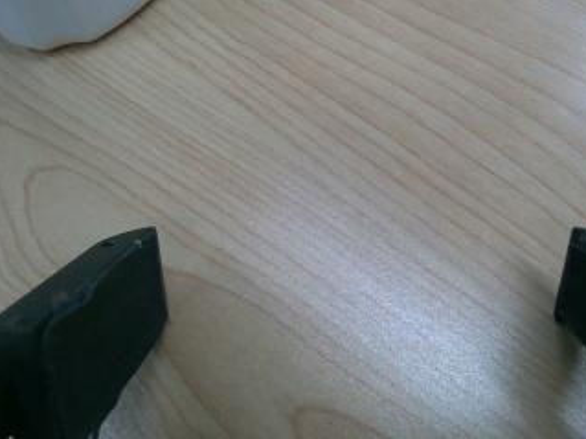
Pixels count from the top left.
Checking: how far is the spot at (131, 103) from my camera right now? The camera is 13.0 centimetres from the spot at (131, 103).
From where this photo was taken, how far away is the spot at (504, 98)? 12.1 centimetres, roughly.
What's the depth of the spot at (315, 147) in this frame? 11.7 centimetres from the camera.
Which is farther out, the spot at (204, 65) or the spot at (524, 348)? The spot at (204, 65) is the more distant one.
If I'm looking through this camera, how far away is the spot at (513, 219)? It's about 10.2 centimetres away.
